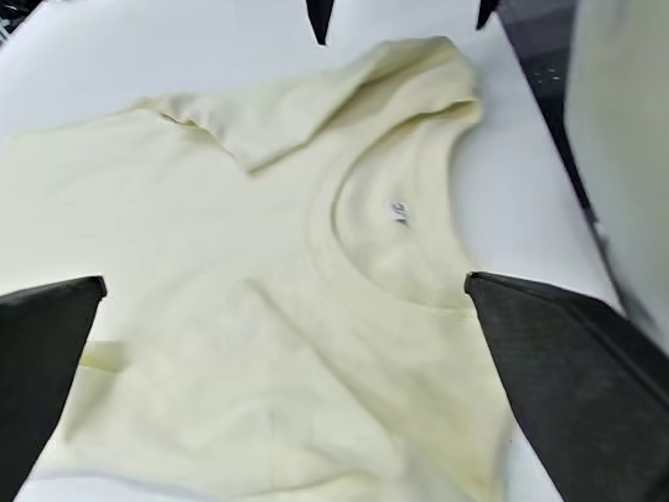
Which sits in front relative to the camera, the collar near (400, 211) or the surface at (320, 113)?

the collar near (400, 211)

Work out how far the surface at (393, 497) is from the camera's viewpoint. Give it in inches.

5.2 inches

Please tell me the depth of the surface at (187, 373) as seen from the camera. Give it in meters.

0.193 meters

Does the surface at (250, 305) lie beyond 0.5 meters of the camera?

nope

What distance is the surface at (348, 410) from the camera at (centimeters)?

15.7 centimeters

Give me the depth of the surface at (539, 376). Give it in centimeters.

7.1 centimeters

